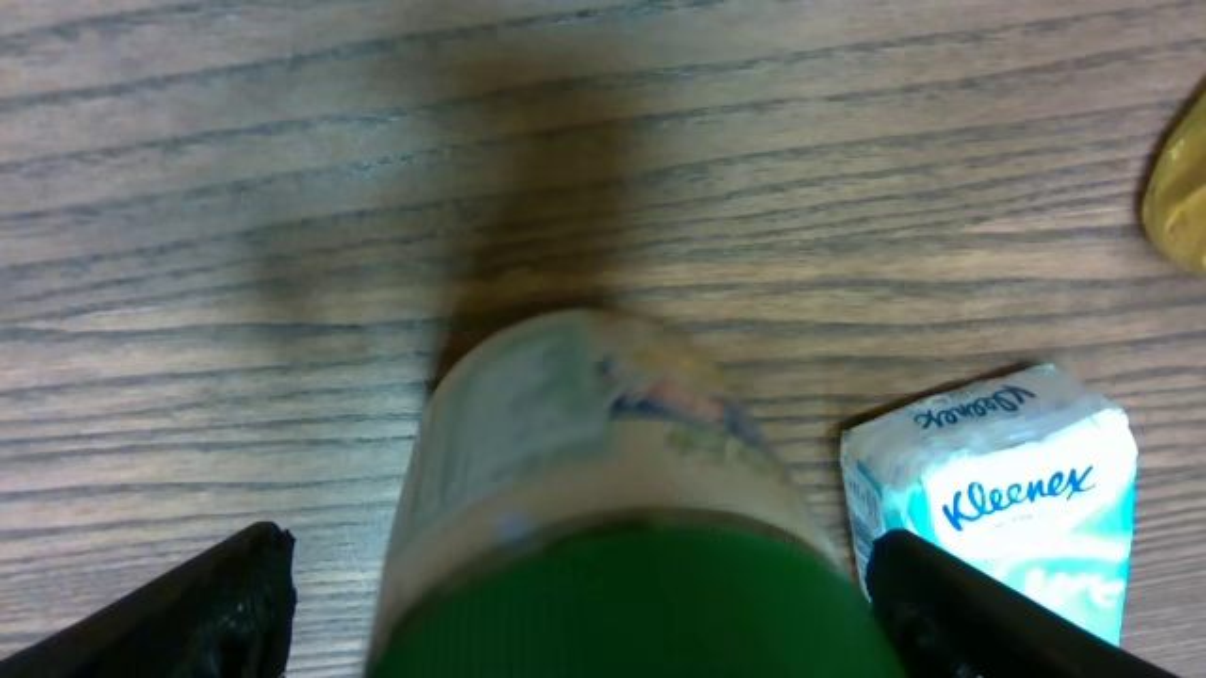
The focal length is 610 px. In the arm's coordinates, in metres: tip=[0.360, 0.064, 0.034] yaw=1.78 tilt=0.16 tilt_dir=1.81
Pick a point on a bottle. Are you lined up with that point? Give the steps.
Bottle: at (1174, 200)
Going straight down, the gripper lands at: (568, 422)
Error right in the image ≈ 0.122 m
Error up in the image ≈ 0.046 m
Image right, in the arm's axes = (cos(yaw), sin(yaw)) = (cos(1.78), sin(1.78)) = (-0.208, 0.978)
Image up, in the arm's axes = (-sin(yaw), cos(yaw)) = (-0.978, -0.208)
Move = error right × image right + error up × image up = 0.122 × (-0.208, 0.978) + 0.046 × (-0.978, -0.208) = (-0.070, 0.110) m
Target = tip + move = (0.360, 0.064) + (-0.070, 0.110) = (0.290, 0.174) m
Distance to move = √((-0.070)² + 0.110²) = 0.130 m
Lined up (within 0.02 m)? 0.130 ≥ 0.02, so no
